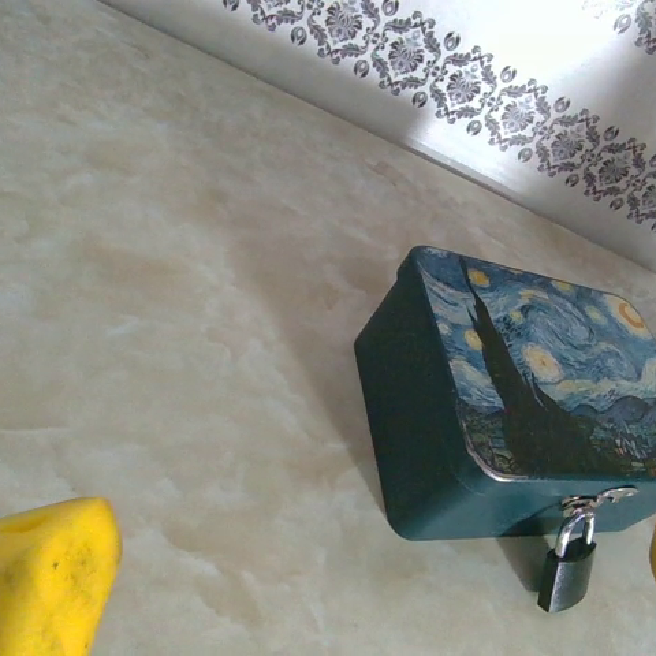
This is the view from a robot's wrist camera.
Which way does the padlock travel if it's shoved outward, away from the photo's middle, right or left? right
Suppose the image is mirrored across its vertical midline. Is the padlock then right or left of centre? left
